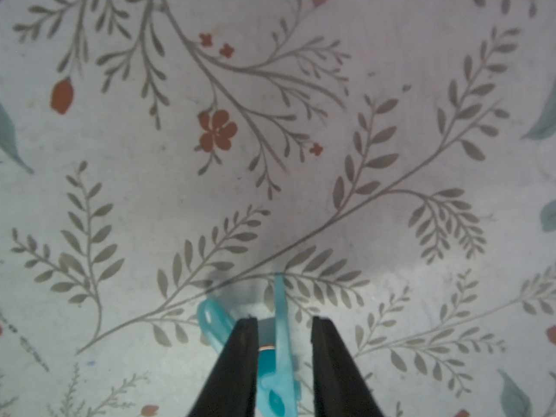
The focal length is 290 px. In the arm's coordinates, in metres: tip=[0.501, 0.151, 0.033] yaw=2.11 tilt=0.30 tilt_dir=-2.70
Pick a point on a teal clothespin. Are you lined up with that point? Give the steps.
Teal clothespin: at (279, 390)
Going straight down, the gripper lands at: (284, 321)
Error right in the image: about -0.002 m
Error up in the image: about -0.021 m
Image right, in the arm's axes = (cos(yaw), sin(yaw)) = (cos(2.11), sin(2.11)) = (-0.513, 0.858)
Image up, in the arm's axes = (-sin(yaw), cos(yaw)) = (-0.858, -0.513)
Move = error right * image right + error up * image up = -0.002 * (-0.513, 0.858) + (-0.021) * (-0.858, -0.513) = (0.019, 0.009) m
New position = tip + move = (0.501, 0.151) + (0.019, 0.009) = (0.520, 0.160) m
Distance to move = sqrt(0.019^2 + 0.009^2) = 0.021 m
Lined up (within 0.02 m)? 0.021 >= 0.02, so no
